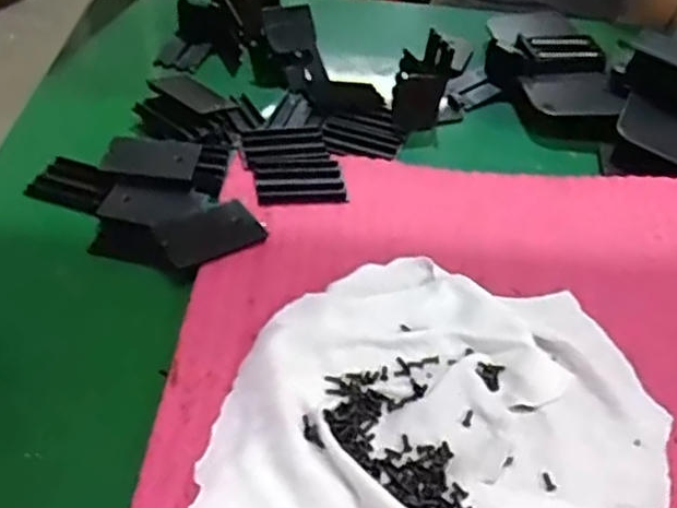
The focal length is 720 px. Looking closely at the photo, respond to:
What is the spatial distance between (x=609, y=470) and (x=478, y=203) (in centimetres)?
17.7

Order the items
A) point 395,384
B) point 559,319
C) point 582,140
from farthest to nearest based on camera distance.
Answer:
1. point 582,140
2. point 559,319
3. point 395,384

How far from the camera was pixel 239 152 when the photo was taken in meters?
0.450

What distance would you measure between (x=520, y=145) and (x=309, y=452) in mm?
304

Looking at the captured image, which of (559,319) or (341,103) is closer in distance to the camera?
(559,319)

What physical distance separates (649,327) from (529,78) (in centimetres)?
23.6

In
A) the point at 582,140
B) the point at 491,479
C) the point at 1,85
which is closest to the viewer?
the point at 491,479

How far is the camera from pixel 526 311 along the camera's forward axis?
0.366 meters

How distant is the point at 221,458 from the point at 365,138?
0.262 m

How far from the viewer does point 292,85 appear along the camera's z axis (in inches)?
20.51

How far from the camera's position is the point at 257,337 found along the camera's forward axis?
344 mm

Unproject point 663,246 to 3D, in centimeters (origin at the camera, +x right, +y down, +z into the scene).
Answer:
(18.9, -0.4, 42.2)

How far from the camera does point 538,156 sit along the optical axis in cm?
50.9

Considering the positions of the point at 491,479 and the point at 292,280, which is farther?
the point at 292,280

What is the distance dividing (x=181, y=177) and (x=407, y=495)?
23.0 centimetres

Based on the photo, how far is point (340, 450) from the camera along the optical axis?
29.7 centimetres

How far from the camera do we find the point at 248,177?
1.426ft

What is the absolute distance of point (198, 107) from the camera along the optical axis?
470mm

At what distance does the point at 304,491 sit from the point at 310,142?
0.796ft

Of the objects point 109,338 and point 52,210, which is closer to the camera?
point 109,338

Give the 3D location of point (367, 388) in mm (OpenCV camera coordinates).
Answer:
(13, 61, 327)

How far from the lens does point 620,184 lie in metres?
0.461

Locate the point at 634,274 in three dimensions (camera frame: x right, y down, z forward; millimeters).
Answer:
(164, 12, 402)
